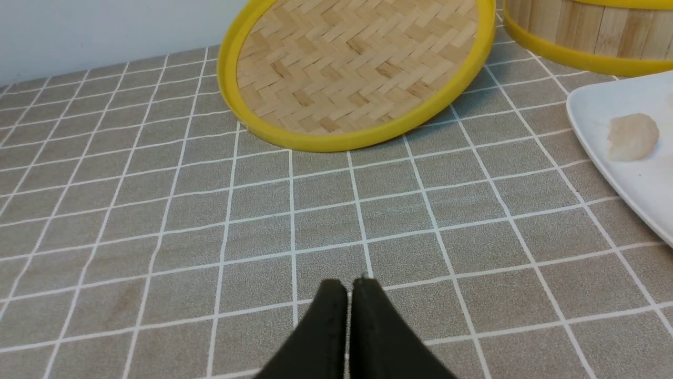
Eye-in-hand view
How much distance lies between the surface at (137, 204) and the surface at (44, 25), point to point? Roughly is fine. Around 0.32 m.
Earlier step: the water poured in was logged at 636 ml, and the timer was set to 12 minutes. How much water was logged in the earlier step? 636 ml
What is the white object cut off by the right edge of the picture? It is a white plate.
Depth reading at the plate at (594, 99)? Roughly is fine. Around 0.36 m.
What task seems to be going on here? Moving food to or from a bamboo steamer
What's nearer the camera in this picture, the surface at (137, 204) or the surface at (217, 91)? The surface at (137, 204).
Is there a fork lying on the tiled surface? No, there isn't.
